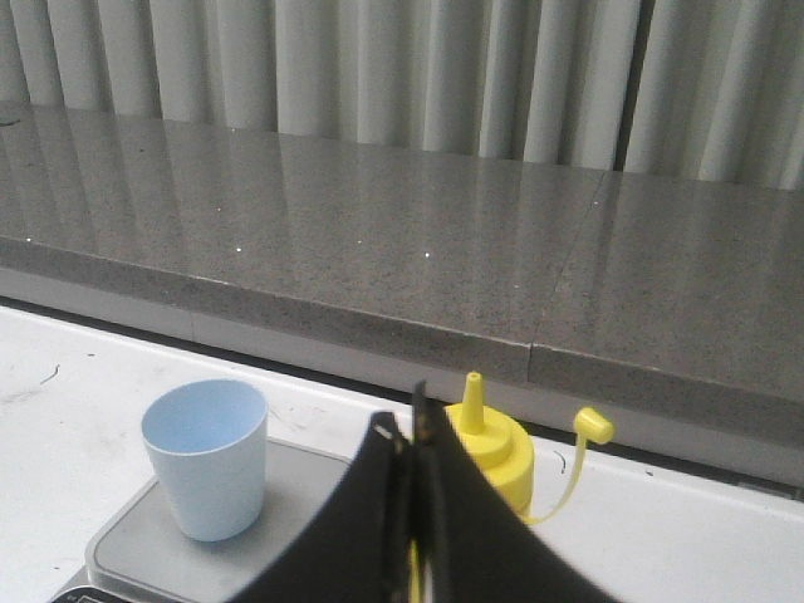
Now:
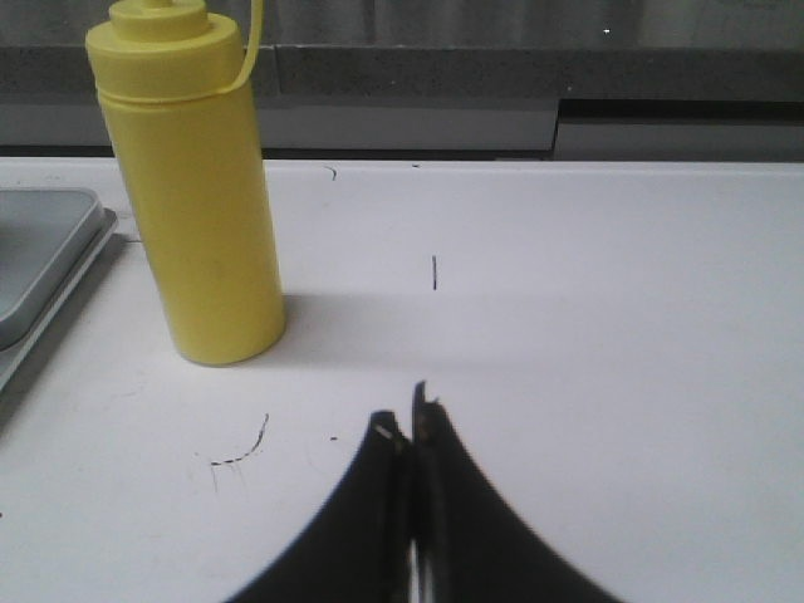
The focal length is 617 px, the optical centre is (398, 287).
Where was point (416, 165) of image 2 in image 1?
[650, 473]
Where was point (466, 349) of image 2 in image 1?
out of view
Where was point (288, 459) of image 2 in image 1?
out of view
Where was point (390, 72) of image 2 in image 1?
[639, 388]
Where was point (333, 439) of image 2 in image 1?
out of view
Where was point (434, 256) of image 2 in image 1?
out of view
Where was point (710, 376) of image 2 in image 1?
out of view
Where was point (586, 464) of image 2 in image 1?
out of view
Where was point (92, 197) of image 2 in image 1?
hidden
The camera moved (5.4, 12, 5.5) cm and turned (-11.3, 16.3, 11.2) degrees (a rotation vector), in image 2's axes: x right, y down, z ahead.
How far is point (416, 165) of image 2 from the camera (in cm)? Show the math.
In image 1: (650, 473)
Lens distortion: small
Without the rotation = (650, 473) rotated by (11.3, -16.3, -11.2) degrees = (474, 307)
Shift in y = 307 - 165 = 142 px
Pixels from centre = 307 - 287 = 20 px
Depth = (focal length · move down - pixels from centre · move ahead) / shift = (617 · 12 - 20 · 5.5) / 142 = (7404 - 110) / 142 = 7294 / 142 = 51.4 cm
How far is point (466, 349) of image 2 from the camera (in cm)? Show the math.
In image 1: out of view, so can't triangulate
Depth ≈ 33.6 cm
